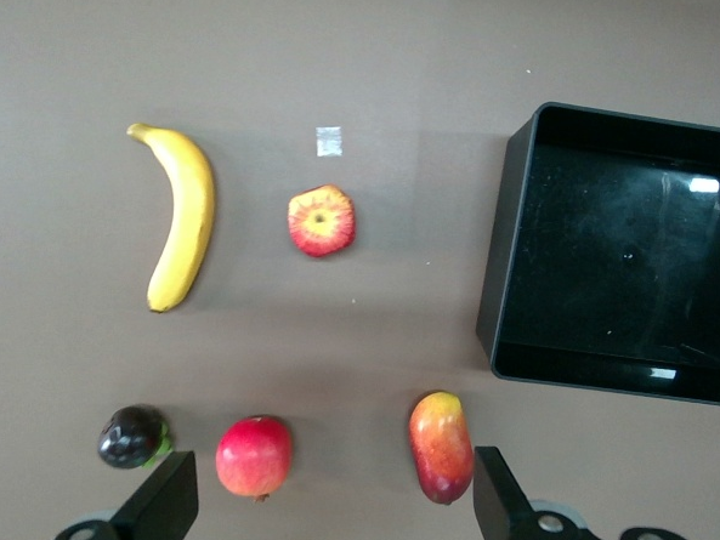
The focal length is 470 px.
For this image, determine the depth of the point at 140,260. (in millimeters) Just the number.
502
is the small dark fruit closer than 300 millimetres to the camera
No
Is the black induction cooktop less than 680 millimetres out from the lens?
Black induction cooktop not found
